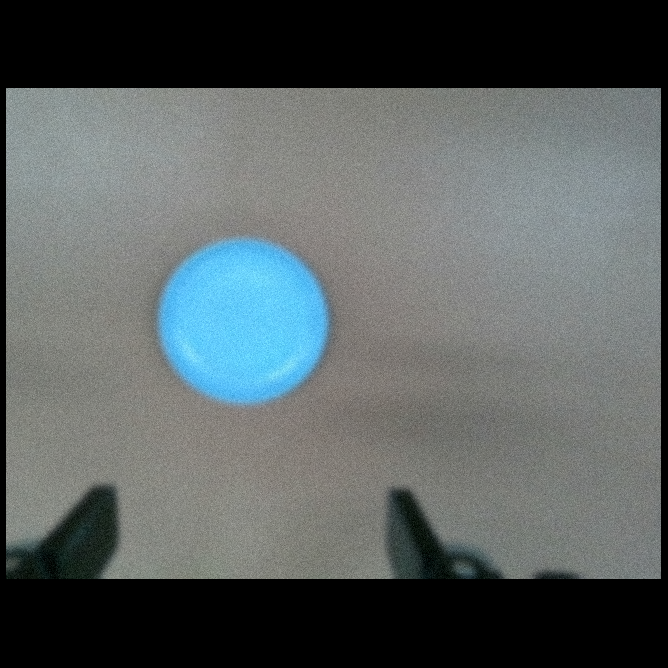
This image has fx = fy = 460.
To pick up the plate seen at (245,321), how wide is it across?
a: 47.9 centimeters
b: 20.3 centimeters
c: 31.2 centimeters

b

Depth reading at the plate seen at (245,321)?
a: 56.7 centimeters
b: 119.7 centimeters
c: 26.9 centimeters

a

